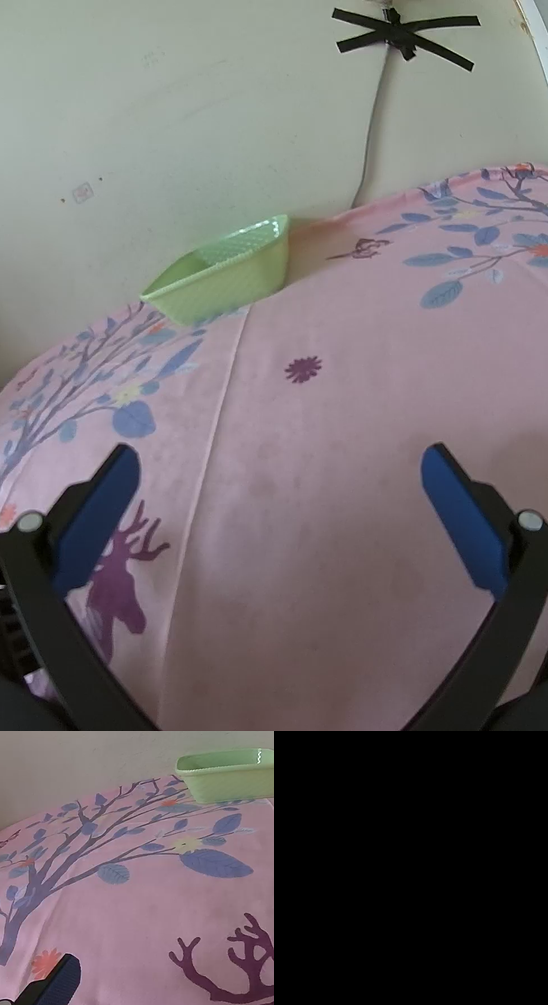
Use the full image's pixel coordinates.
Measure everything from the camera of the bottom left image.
Tell me how far into the scene the pale green basket at <235, 782> sits, measured from the camera. [centimeters] Number only.
Answer: 29.2
i need the depth for the surface at <230, 883>
[centimeters] Number only.
Answer: 18.6
How far back from the lens is the surface at <208, 890>, in centimeters? Number only.
Answer: 18.8
camera to the pink cloth at <177, 903> distance pls
[centimeters] Number only.
Answer: 18.8
At what distance from the camera does the surface at <129, 978> appear, in centimeters? Number only.
Answer: 14.7
Looking at this photo, what's the depth of the surface at <148, 776>, in centimeters? Number only.
Answer: 47.1
The surface at <104, 941> is how far from the camera, in centimeters? Number only.
Answer: 17.8
